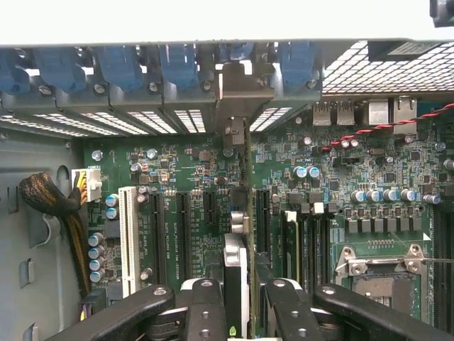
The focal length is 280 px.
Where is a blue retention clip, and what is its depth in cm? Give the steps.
Pixel: (177, 68)
Edges: (161, 68), (195, 64)
Size in the image = sqrt((195 - 161)**2 + (68 - 64)**2) = 34 px
True size ~ 1.2 cm
Depth = focal length * true size / size in the image = 280 * 1.2 / 34 = 9.9 cm
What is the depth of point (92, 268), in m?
0.21
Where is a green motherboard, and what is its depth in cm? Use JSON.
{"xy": [333, 177], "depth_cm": 22.1}
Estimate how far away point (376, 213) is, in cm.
22.2
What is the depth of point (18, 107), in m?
0.11
